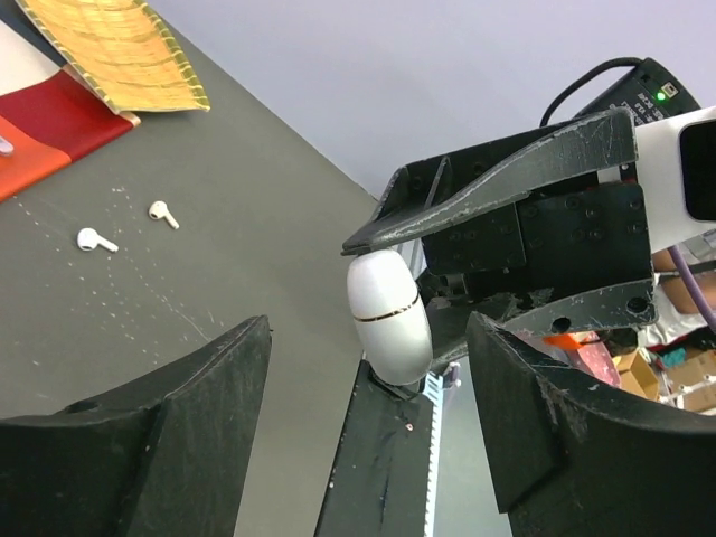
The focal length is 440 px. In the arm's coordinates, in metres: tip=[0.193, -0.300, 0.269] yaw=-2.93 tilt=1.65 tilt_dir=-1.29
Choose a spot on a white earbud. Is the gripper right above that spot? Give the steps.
White earbud: pixel (158, 212)
Spot straight below the gripper: (366, 325)
Error right in the image ~ -0.085 m
Error up in the image ~ 0.248 m
Image right, in the arm's axes = (cos(yaw), sin(yaw)) = (cos(-2.93), sin(-2.93)) = (-0.978, -0.210)
Image up, in the arm's axes = (-sin(yaw), cos(yaw)) = (0.210, -0.978)
Move = error right * image right + error up * image up = -0.085 * (-0.978, -0.210) + 0.248 * (0.210, -0.978) = (0.135, -0.225) m
New position = tip + move = (0.193, -0.300) + (0.135, -0.225) = (0.328, -0.525) m
Distance to move = sqrt(0.135**2 + (-0.225)**2) = 0.262 m
Lined up (within 0.02 m)? 0.262 >= 0.02, so no
